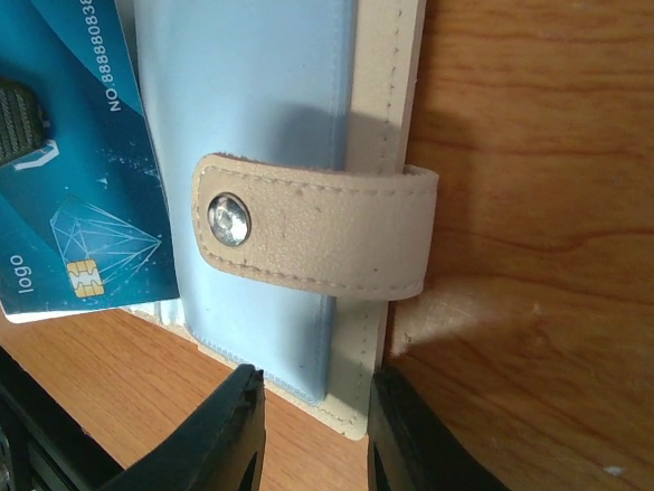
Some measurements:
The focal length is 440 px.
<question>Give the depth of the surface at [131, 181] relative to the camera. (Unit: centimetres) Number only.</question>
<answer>11.4</answer>
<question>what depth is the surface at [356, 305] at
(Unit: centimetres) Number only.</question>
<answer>9.1</answer>
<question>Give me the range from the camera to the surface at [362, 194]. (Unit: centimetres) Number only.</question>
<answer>6.9</answer>
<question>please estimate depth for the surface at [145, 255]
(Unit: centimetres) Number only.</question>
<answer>11.9</answer>
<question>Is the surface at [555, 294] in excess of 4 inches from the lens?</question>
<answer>No</answer>
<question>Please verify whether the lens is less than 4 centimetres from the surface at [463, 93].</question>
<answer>No</answer>
